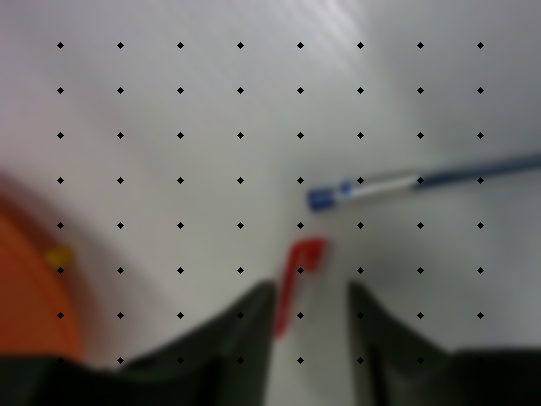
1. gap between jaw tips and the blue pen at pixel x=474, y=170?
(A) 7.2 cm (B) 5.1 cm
A
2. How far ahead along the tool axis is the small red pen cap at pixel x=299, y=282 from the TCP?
0.7 cm
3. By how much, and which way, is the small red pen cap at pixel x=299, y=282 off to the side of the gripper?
left: 0.4 cm
